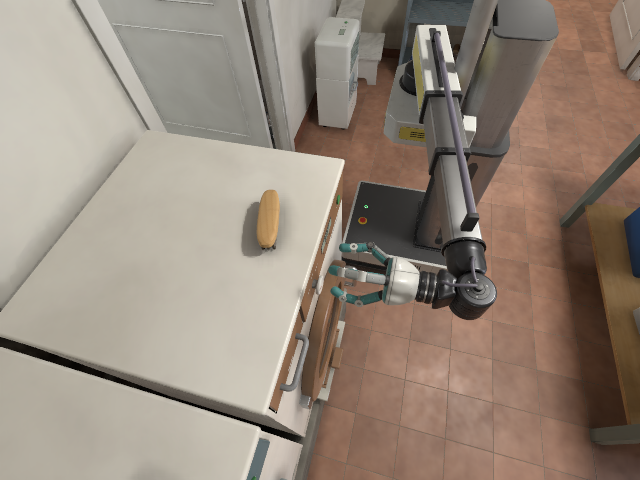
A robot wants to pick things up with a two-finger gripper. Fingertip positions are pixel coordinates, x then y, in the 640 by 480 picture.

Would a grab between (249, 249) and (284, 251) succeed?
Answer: No

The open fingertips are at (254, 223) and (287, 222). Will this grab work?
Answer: Yes

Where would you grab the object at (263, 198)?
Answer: [[255, 223], [284, 223]]

